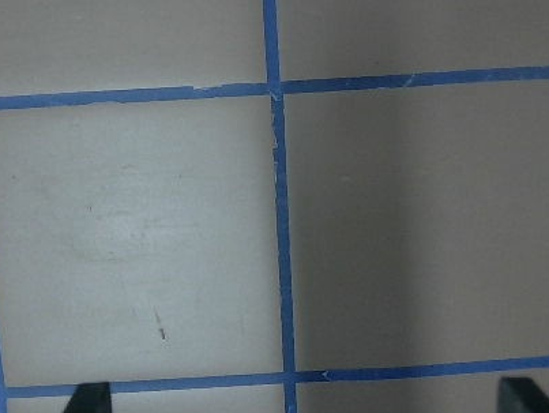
### What distance separates the surface at <527, 198> from the camera?
It's 51.2 cm away.

### How far does the camera sit from the surface at <437, 186>?
Around 50.6 cm.

### 90 cm: is the surface at <384, 337> farther than that from the camera? True or false?
false

### depth of the surface at <10, 395>
53.0 cm, roughly.

### Quick one: depth of the surface at <121, 87>?
Estimated at 47.8 cm.

